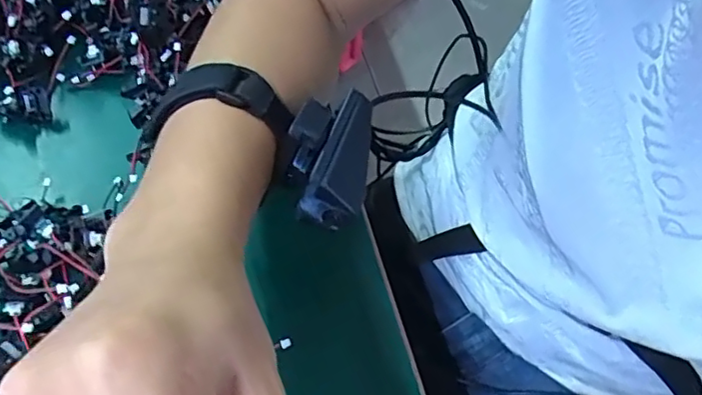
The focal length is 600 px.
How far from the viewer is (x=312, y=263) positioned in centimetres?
32.4

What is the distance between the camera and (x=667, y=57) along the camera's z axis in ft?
0.853

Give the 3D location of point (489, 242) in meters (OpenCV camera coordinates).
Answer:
(0.099, 0.032, 0.430)

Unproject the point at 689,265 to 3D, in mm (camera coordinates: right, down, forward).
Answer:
(187, 38, 334)

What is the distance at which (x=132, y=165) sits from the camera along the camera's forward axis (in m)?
0.362

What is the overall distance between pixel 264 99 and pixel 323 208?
2.19 inches

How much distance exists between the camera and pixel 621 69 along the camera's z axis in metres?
0.290

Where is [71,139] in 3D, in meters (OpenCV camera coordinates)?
(-0.181, -0.038, 0.387)

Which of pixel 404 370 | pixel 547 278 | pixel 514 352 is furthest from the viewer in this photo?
pixel 514 352

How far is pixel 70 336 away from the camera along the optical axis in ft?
0.474

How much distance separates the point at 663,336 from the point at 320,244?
214 mm

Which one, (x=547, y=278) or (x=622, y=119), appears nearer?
(x=622, y=119)

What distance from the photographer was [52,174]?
1.213ft

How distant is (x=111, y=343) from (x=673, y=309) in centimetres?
32.8

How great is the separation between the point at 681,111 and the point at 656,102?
0.44 inches

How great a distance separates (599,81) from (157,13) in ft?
0.857

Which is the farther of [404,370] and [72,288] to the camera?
[404,370]

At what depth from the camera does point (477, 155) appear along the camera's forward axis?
45.8 cm

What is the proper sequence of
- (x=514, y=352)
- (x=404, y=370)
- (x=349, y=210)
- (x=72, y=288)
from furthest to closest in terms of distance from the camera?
1. (x=514, y=352)
2. (x=404, y=370)
3. (x=72, y=288)
4. (x=349, y=210)

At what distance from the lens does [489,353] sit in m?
0.449

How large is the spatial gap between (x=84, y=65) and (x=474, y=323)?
329mm

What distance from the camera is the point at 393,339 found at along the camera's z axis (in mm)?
335

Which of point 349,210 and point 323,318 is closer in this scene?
point 349,210
